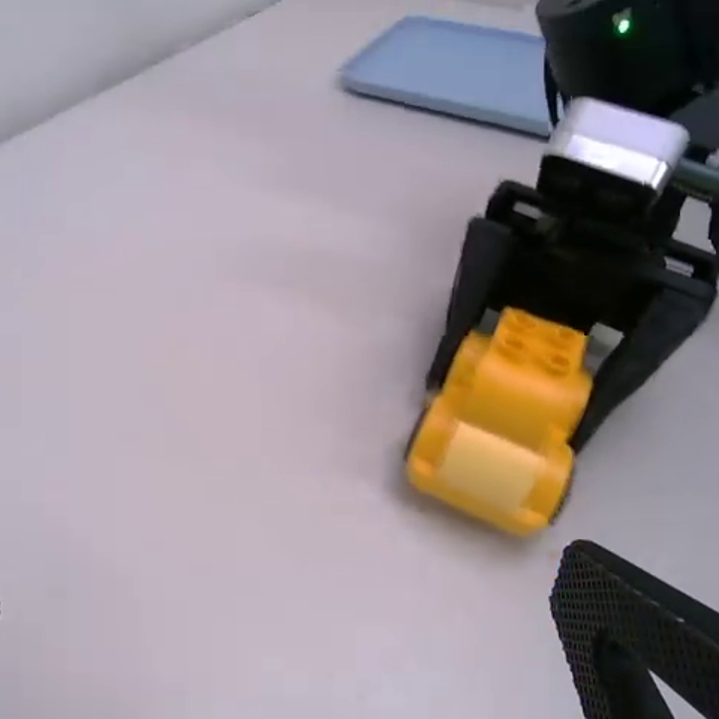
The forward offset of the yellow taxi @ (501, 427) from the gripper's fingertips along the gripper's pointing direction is 113 millimeters.
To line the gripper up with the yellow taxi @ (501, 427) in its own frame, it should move 84 millimeters right and 43 millimeters down.
